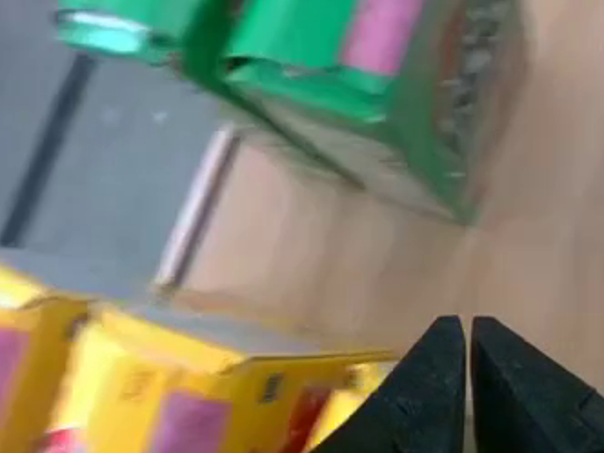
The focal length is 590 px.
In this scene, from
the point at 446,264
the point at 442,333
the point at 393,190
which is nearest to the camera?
the point at 442,333

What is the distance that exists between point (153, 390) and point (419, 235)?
136mm

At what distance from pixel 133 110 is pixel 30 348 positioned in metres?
1.385

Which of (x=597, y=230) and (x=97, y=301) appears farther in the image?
(x=597, y=230)

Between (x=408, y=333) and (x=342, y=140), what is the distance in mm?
107

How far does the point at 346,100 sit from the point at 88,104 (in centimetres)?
150.4

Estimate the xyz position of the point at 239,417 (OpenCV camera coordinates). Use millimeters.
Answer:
(-12, 38, 121)

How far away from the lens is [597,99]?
210mm

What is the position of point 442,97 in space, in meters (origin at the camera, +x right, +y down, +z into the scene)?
(0.035, -0.032, 0.145)

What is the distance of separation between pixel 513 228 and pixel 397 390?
0.522ft

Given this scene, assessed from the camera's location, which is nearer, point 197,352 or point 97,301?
point 197,352

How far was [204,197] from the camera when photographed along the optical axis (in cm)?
28.7

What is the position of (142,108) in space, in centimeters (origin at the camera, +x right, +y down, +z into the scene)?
(-35.5, -27.1, 144.5)

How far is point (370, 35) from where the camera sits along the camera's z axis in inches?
4.66

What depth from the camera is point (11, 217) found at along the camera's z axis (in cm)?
154.6

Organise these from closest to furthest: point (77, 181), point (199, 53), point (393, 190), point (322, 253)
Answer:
point (199, 53) < point (393, 190) < point (322, 253) < point (77, 181)

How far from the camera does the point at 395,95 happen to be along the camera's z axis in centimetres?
11.9

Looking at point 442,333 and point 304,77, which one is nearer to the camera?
point 442,333

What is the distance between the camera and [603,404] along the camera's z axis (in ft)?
0.213

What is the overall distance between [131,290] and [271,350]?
0.190 feet

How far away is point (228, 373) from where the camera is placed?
4.68 inches

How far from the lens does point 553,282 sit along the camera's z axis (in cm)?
20.6

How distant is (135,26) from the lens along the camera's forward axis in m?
0.141
